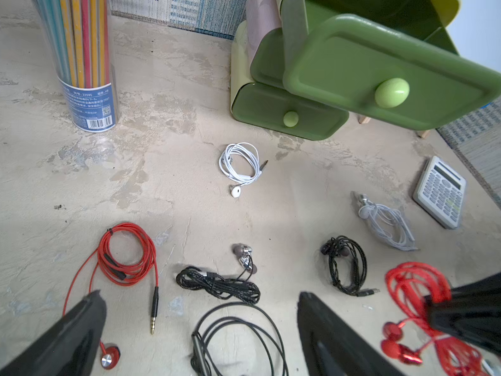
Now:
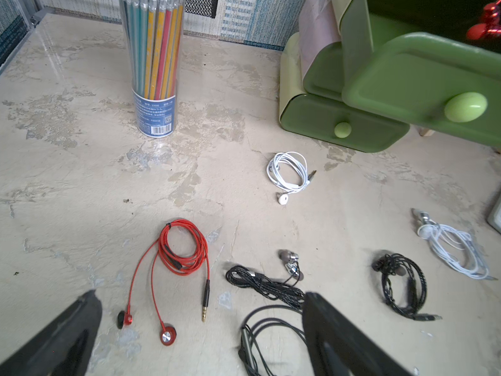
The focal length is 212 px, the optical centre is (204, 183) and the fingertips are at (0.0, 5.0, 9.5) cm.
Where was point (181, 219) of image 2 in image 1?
[125, 223]
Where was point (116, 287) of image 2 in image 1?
[45, 311]
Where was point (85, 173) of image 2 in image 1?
[4, 177]
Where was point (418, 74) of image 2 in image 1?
[350, 59]
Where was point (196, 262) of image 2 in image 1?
[143, 269]
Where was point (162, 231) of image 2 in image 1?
[102, 239]
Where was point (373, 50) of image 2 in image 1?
[308, 32]
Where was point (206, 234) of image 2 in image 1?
[154, 236]
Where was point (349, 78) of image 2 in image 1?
[288, 64]
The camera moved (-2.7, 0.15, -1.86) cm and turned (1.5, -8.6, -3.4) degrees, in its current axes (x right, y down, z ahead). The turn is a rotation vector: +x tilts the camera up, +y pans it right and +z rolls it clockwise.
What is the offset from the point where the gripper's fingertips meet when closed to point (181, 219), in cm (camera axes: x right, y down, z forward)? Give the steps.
Same point in image 1: (125, 223)
Lens distortion: small
Corrected for the turn = (125, 223) rotated by (-1.5, 8.6, 3.4) degrees = (157, 223)
Shift in x = 157 - 181 = -24 px
Pixels from centre = 157 - 204 = -47 px
Depth = (focal length * move right - pixels from centre * move ahead) / shift = (212 * (-2.7) - (-47) * (-1.86)) / (-24) = (-572.4 - 87.42) / (-24) = -659.82 / (-24) = 27.5 cm
Right of the camera ≈ -2.9 cm
Down from the camera ≈ 4.5 cm
From the fingertips = (right, down, depth) - fingertips = (-2.9, 4.5, 27.5) - (0.0, 5.0, 9.5) = (-2.9, -0.5, 18.0) cm
Between the fingers? no
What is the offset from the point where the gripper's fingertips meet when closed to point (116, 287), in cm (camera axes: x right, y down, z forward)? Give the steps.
Same point in image 1: (45, 311)
Lens distortion: small
Corrected for the turn = (45, 311) rotated by (-1.5, 8.6, 3.4) degrees = (82, 298)
Shift in x = 82 - 116 = -34 px
Pixels from centre = 82 - 204 = -122 px
Depth = (focal length * move right - pixels from centre * move ahead) / shift = (212 * (-2.7) - (-122) * (-1.86)) / (-34) = (-572.4 - 226.92) / (-34) = -799.32 / (-34) = 23.5 cm
Right of the camera ≈ -9.7 cm
Down from the camera ≈ 10.8 cm
From the fingertips = (right, down, depth) - fingertips = (-9.7, 10.8, 23.5) - (0.0, 5.0, 9.5) = (-9.7, 5.8, 14.0) cm
Between the fingers? no
